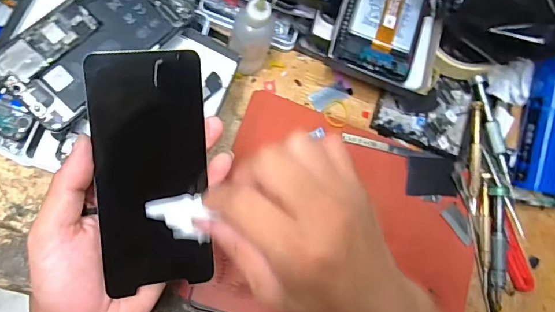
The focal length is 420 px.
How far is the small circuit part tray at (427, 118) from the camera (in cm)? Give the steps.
Edge pixels: (379, 98), (466, 122)
Actual size ≈ 9.2 cm
Size in the image = √((466 − 379)² + (122 − 98)²) = 90 px
Distance = focal length × actual size / size in the image = 420 × 9.2 / 90 = 42.9 cm
